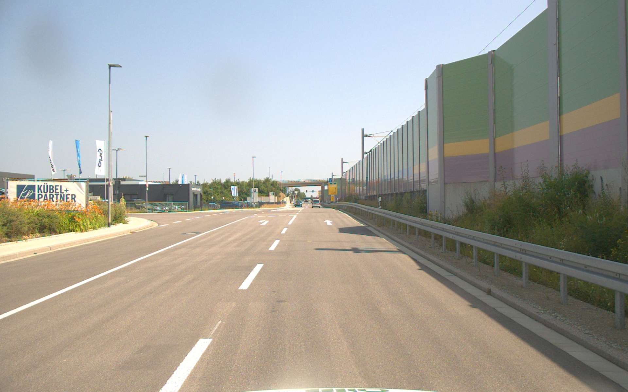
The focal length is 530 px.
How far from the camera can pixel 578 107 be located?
1315 centimetres

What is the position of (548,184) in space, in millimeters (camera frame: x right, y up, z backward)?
(5395, 179, -12447)

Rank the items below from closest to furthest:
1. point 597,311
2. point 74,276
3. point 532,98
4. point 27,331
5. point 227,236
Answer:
point 27,331
point 597,311
point 74,276
point 532,98
point 227,236

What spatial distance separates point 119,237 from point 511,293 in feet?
58.1

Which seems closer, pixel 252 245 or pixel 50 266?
pixel 50 266

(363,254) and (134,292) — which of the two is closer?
(134,292)

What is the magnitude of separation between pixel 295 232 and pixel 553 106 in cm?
1070

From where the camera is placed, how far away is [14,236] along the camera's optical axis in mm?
17973

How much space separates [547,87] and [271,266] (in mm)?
9391

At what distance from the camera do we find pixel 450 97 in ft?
68.5

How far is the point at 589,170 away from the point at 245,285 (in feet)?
28.0

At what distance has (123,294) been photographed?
8437mm

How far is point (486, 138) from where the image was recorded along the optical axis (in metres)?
19.6

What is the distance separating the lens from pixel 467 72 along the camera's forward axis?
66.5 feet

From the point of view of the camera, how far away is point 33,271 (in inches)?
470

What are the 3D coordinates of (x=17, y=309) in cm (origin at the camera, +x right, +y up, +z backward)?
(-441, -162, -773)

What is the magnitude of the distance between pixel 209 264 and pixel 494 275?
6.15 meters

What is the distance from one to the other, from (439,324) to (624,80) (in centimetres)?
748

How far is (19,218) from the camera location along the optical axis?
18269 mm

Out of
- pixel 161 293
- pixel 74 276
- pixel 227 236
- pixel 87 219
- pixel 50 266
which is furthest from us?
pixel 87 219

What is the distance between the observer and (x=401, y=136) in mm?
38289

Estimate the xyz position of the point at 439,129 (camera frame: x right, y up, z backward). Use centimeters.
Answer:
(484, 245, -2127)

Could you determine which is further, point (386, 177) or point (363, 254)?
point (386, 177)
